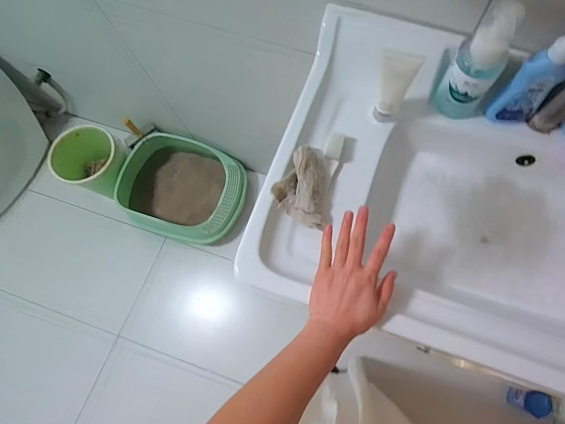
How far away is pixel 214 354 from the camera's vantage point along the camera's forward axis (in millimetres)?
1493

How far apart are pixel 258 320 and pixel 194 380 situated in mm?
351

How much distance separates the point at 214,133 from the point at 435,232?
3.455ft

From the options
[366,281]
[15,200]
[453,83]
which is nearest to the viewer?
[366,281]

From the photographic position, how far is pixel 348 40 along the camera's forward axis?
53.8 cm

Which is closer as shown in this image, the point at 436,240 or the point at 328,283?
the point at 328,283

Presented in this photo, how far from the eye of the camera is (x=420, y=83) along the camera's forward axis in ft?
1.785

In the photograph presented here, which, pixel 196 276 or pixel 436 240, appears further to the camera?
pixel 196 276

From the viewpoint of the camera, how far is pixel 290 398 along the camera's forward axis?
0.336 meters

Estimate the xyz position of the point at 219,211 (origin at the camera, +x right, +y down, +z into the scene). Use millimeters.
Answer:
(-237, -3, 1319)

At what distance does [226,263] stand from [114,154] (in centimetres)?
57.1

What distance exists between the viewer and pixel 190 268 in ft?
4.443

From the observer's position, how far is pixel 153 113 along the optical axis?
1288 millimetres

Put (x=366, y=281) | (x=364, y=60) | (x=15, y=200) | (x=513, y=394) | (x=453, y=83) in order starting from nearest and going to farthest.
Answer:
1. (x=366, y=281)
2. (x=453, y=83)
3. (x=364, y=60)
4. (x=513, y=394)
5. (x=15, y=200)

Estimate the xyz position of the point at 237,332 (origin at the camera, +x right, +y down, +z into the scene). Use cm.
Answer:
(-19.4, 53.8, 151.0)

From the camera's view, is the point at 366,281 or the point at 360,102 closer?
the point at 366,281

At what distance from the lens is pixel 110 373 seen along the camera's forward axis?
127.3cm

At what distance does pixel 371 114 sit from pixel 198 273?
3.422ft

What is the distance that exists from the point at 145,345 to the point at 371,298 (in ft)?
3.994

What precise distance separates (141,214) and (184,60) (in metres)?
0.583

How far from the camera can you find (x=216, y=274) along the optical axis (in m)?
1.409

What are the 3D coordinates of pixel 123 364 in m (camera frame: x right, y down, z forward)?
(-0.577, 0.561, 1.298)

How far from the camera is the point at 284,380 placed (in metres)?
0.342
